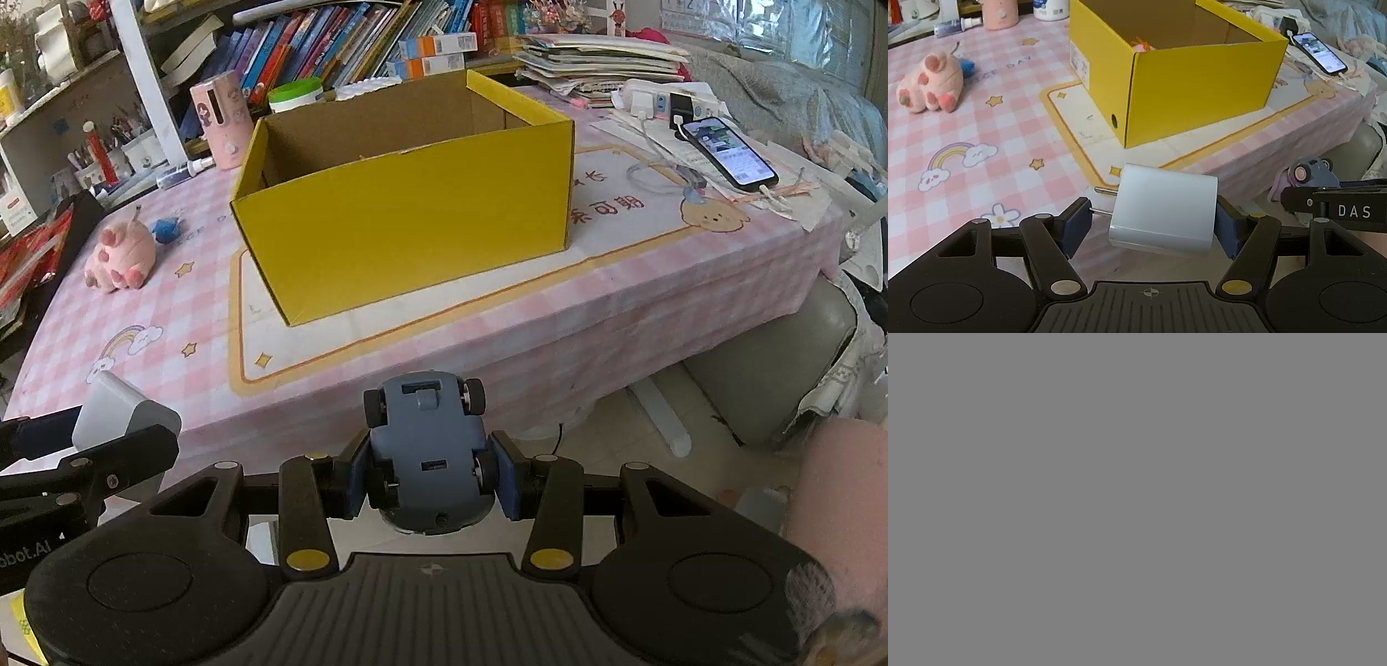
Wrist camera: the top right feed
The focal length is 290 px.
Planning a pinch grasp: is the white charger near (1165, 209) narrower than the 100 mm finger gap?
yes

Please compute the straight-line distance between the plush pig near (931, 84) and the white charger near (1165, 209). Give it in mm. Roughly is fine.
Just about 364 mm.

For the white charger near (1165, 209) and the plush pig near (931, 84), which is farther from the camera?
The plush pig is more distant.

